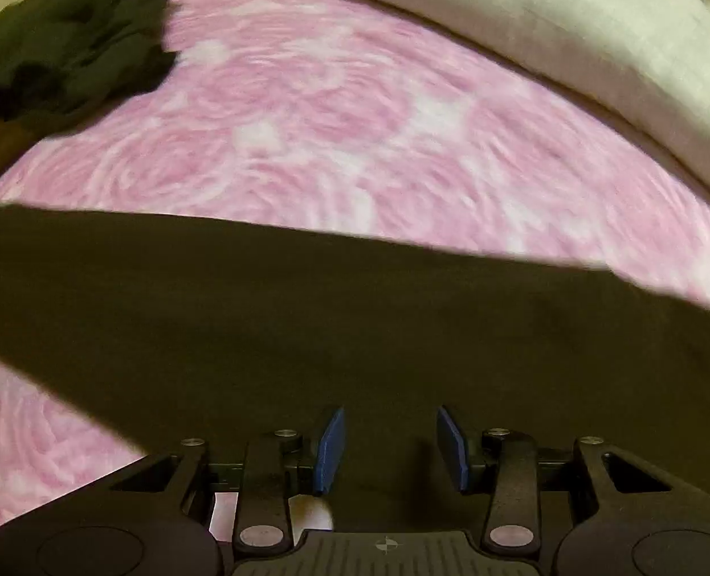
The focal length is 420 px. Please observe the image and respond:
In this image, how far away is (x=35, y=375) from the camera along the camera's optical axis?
20.4cm

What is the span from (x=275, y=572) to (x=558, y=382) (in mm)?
192

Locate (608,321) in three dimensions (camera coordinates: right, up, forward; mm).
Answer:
(150, -19, 219)

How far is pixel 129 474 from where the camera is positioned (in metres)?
0.069

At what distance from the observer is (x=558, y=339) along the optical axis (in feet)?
0.703

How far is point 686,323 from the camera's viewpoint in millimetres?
216

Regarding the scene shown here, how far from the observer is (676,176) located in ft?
0.950

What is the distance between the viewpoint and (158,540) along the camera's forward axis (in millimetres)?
52

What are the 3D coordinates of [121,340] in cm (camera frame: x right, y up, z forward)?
(-13.5, -2.8, 21.6)

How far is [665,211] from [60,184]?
0.505 metres

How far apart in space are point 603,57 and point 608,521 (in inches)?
14.87

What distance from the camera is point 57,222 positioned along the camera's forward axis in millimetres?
270

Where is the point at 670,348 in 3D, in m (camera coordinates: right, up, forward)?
(0.195, -0.035, 0.207)

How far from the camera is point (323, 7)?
0.439 meters

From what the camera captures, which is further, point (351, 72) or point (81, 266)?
point (351, 72)

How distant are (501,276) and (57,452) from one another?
0.280 m

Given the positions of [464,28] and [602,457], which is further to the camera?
[464,28]

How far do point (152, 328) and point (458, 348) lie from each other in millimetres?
170

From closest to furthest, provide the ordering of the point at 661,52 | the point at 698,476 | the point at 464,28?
the point at 698,476
the point at 661,52
the point at 464,28

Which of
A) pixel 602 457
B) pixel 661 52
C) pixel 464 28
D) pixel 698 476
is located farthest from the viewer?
pixel 464 28

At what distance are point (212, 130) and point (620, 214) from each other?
0.324 metres

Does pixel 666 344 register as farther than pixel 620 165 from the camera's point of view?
No

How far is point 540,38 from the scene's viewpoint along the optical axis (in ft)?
1.045
